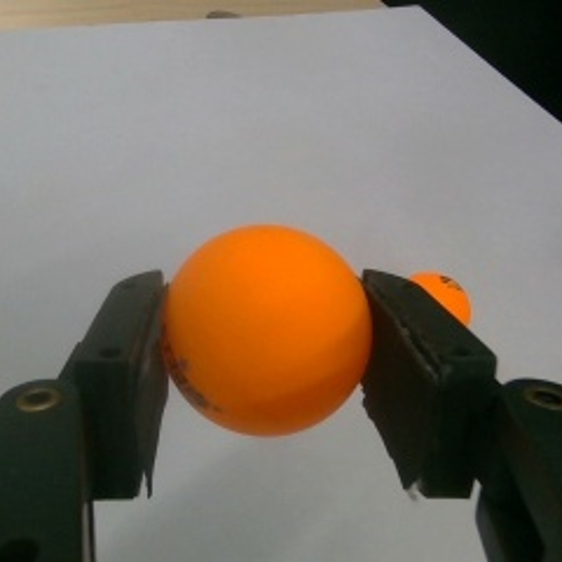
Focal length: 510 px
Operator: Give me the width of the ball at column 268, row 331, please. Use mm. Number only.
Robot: 32
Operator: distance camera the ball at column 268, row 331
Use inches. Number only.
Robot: 2.8
